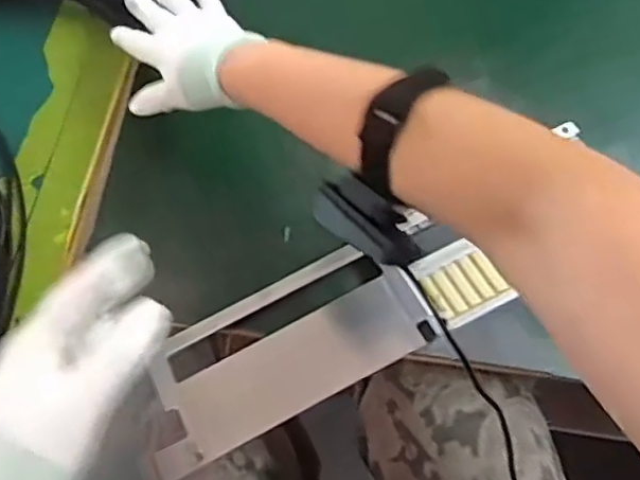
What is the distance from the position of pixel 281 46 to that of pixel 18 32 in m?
0.34

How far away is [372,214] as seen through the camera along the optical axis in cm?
39.5

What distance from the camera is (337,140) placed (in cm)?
41.9

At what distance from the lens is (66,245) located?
0.48 m

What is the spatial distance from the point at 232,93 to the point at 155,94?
10.4 cm

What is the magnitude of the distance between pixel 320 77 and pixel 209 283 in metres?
0.23

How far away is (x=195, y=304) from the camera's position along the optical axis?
0.57m

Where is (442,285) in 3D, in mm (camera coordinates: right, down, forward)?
(87, 29, 516)

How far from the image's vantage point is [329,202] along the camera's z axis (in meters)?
0.41

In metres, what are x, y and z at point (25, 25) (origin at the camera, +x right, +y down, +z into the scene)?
(-0.305, -0.221, 0.593)

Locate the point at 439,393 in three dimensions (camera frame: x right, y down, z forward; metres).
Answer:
(0.084, 0.109, 0.529)

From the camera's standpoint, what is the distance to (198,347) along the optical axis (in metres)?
0.48

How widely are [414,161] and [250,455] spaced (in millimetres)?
372

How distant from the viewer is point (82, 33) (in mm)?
552

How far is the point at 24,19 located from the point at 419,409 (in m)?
0.52

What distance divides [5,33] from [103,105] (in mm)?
168

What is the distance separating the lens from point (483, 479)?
51.7 centimetres

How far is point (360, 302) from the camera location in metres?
0.66
